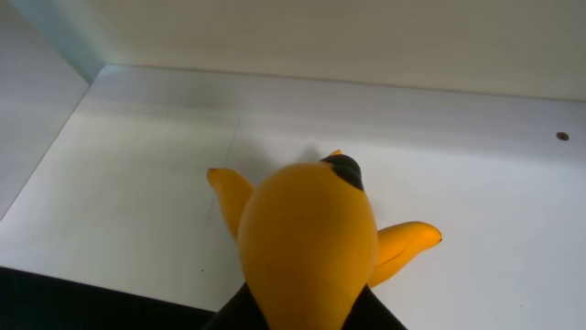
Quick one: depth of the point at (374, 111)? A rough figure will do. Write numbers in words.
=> twenty-four centimetres
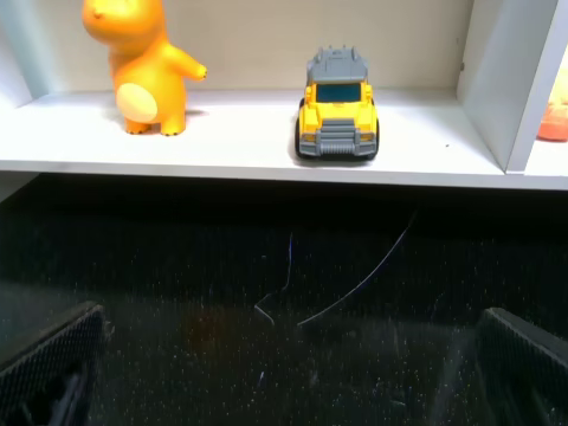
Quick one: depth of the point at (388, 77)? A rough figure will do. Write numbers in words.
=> forty-four centimetres
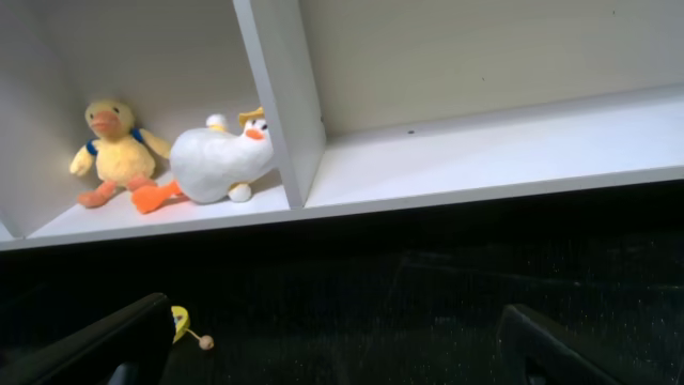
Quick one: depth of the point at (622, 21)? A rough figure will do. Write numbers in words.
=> forty-one centimetres
